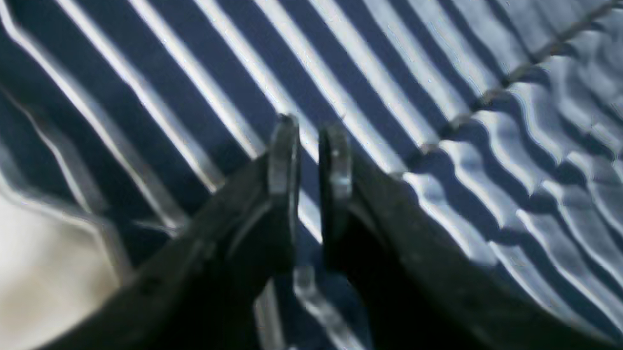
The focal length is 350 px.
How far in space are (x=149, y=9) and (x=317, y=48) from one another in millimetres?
90

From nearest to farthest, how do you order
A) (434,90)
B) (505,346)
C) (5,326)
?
(505,346) < (5,326) < (434,90)

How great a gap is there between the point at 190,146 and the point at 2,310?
11.4 cm

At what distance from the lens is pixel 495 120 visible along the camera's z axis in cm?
22.8

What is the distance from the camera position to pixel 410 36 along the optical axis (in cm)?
21.8

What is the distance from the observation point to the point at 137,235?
0.170 m

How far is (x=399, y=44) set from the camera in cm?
21.6

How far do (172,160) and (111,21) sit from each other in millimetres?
75

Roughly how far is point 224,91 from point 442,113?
138 mm

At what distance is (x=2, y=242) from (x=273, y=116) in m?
0.142

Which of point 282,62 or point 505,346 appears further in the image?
point 282,62

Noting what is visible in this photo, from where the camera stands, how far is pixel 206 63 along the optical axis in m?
0.184

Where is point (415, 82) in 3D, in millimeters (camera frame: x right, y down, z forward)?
(66, -59, 220)

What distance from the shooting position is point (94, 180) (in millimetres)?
168

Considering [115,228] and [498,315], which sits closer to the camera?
[498,315]

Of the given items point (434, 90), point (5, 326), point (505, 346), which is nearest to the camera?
point (505, 346)

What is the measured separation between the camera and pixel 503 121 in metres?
0.229

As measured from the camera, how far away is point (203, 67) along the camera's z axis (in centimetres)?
18.3

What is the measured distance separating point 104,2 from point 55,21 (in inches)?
0.97

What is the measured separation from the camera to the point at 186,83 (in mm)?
181

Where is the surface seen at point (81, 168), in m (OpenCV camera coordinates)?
(-0.111, -0.003, 0.167)

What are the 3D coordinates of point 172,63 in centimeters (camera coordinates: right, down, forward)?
(-7.2, -5.8, 17.9)
